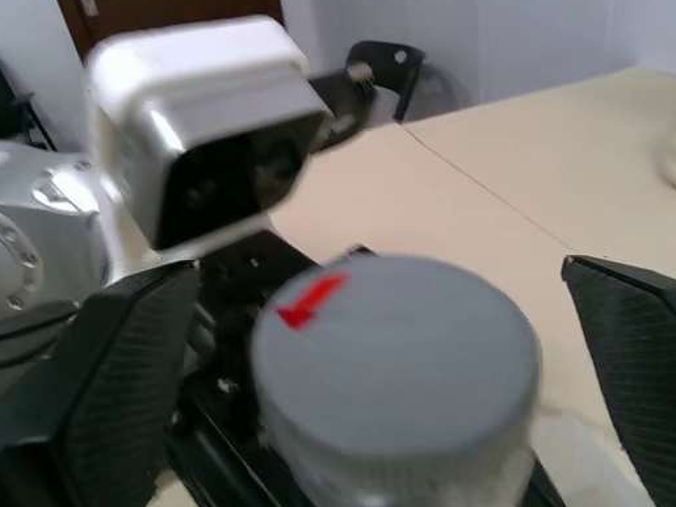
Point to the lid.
(391, 361)
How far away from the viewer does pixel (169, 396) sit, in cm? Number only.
8.1
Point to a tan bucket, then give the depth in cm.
not visible
